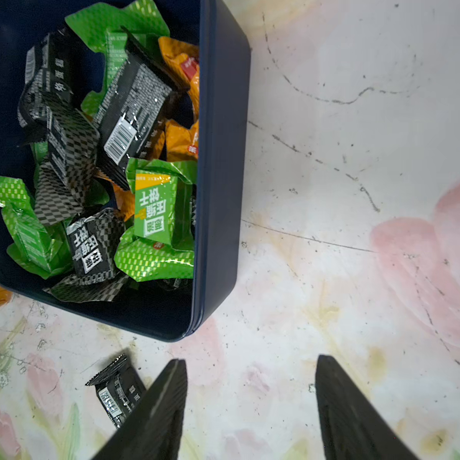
> how far ahead of the gripper tips is the shallow navy-blue storage box seen at [3, 26] along its axis
No need to be exact.
I'd say 6 in.
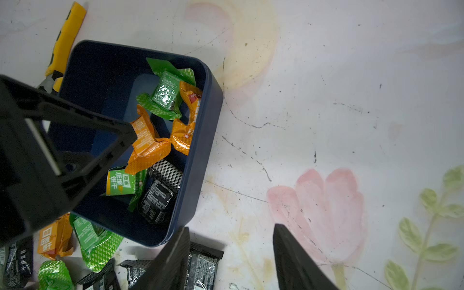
> how far ahead of the gripper tips is the black packet seen at [102, 280] along its axis
No need to be exact.
I'd say 2 in.
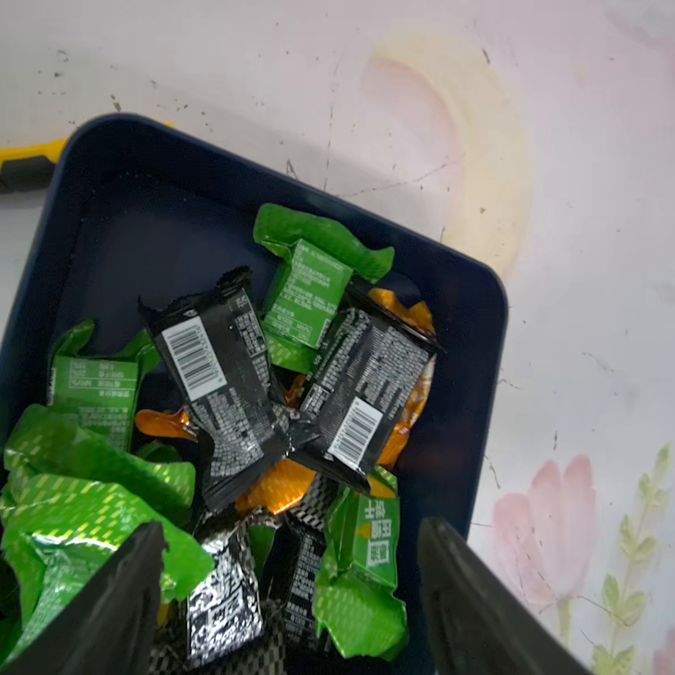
> how far ahead of the gripper tips is the black packet seen at [372, 357] along its axis
No need to be exact.
I'd say 3 in.
